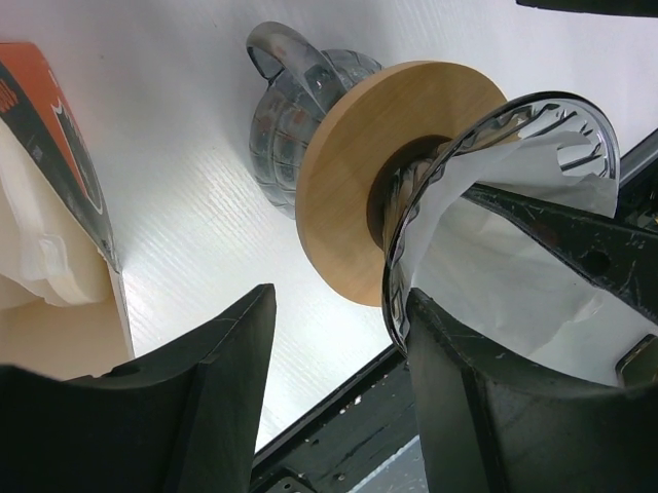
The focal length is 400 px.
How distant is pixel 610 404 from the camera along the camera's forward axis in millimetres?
40

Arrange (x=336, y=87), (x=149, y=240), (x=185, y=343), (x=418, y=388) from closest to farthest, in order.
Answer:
(x=185, y=343)
(x=418, y=388)
(x=336, y=87)
(x=149, y=240)

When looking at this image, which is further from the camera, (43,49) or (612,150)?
(43,49)

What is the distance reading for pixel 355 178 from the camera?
16.7 cm

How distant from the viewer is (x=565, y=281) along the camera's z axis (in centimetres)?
16.0

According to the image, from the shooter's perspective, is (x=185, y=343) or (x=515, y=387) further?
(x=185, y=343)

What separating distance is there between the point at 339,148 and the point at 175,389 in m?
0.118

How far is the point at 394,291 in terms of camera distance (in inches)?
4.96

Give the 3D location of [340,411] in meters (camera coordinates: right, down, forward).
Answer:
(0.006, 0.162, 0.394)

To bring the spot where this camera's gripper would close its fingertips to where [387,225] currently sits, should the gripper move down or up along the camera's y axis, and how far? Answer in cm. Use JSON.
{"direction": "up", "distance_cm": 2.8}

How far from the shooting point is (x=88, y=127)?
0.695 feet

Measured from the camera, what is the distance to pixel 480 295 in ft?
0.550

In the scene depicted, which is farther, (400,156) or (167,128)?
(167,128)

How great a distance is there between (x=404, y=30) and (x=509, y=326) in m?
0.200

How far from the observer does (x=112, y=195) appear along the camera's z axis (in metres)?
0.230

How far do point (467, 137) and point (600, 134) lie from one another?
0.062 meters

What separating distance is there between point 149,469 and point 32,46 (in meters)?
0.207

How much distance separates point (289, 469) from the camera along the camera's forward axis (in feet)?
1.300

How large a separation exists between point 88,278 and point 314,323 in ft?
0.692

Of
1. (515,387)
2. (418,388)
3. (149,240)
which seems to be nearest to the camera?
(515,387)

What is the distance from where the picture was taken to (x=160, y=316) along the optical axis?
10.81 inches

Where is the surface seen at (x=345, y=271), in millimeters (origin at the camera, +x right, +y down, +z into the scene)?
(5, 11, 187)

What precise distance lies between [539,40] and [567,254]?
10.22 inches

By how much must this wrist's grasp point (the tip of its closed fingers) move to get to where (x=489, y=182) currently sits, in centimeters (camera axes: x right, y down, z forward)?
(6.0, -4.4, 0.7)

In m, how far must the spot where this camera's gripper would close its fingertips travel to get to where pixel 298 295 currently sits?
0.169

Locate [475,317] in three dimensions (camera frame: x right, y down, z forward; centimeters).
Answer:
(5.9, 2.9, 16.6)

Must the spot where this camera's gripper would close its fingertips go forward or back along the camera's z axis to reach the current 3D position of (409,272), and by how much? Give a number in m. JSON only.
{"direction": "back", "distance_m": 0.025}
